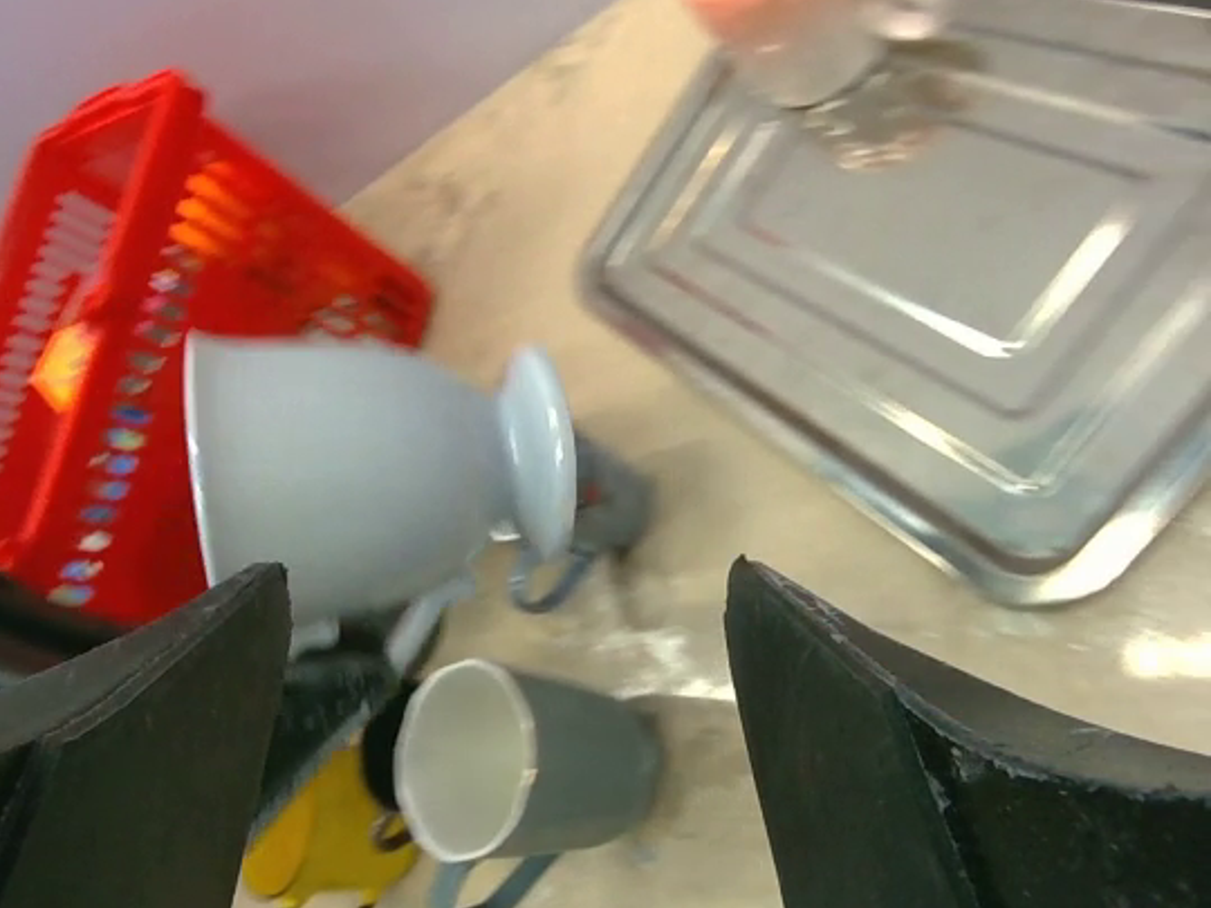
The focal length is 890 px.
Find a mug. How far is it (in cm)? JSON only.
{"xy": [803, 5], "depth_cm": 41.9}
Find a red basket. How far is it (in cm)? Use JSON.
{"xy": [146, 229], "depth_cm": 49.3}
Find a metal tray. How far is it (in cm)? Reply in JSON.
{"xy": [965, 323], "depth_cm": 38.7}
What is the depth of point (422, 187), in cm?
73.6
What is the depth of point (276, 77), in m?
0.699
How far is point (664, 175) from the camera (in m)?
0.538
